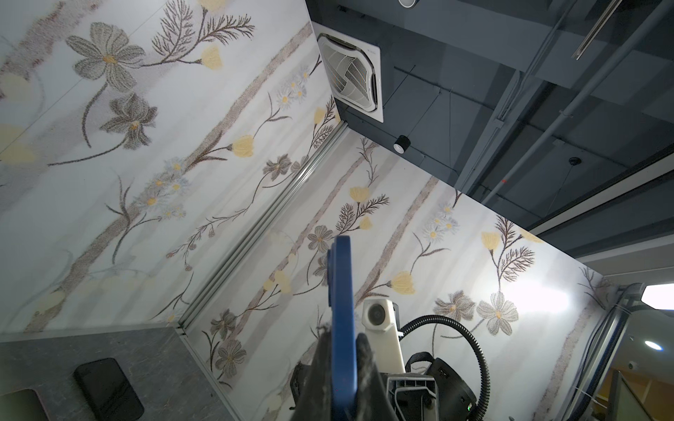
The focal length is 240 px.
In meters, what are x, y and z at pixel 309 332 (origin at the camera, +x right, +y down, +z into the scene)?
(-0.118, 0.387, 0.778)

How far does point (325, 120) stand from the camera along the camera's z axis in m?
0.950

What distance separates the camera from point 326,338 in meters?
0.085

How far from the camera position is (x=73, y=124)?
1.344 feet

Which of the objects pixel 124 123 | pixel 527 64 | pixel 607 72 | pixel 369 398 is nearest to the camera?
pixel 369 398

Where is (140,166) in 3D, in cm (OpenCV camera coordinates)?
(-45.5, -8.5, 52.3)

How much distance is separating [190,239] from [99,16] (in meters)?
0.522

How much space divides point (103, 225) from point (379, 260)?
73.5cm

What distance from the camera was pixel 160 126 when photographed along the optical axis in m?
0.514

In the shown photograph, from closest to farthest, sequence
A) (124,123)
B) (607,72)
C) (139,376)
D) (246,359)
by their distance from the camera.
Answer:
1. (124,123)
2. (139,376)
3. (246,359)
4. (607,72)

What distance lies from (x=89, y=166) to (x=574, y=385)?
3.996 feet

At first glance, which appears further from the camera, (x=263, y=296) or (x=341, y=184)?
(x=341, y=184)

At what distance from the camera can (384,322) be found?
26.3cm

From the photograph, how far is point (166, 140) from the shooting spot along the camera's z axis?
21.07 inches

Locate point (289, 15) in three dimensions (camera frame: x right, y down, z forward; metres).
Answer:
(-0.146, -0.475, 0.620)

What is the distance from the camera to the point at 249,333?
81.2cm

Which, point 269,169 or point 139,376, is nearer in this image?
point 139,376

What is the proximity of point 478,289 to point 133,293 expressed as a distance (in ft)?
3.313

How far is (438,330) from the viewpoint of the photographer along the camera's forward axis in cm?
72.0

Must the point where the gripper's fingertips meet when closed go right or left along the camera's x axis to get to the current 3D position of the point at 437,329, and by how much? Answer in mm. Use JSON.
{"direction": "right", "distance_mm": 283}

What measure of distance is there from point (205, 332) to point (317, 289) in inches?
17.07

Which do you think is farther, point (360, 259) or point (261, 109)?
point (360, 259)

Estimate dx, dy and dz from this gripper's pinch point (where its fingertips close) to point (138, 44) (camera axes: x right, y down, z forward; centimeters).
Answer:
(-37.2, -32.6, 32.9)

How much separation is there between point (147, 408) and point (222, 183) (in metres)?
0.525

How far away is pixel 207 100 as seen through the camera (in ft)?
1.850

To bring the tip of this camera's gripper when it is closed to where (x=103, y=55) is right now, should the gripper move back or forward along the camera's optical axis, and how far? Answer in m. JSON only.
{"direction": "forward", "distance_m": 0.303}

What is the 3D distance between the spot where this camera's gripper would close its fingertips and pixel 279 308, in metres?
0.811
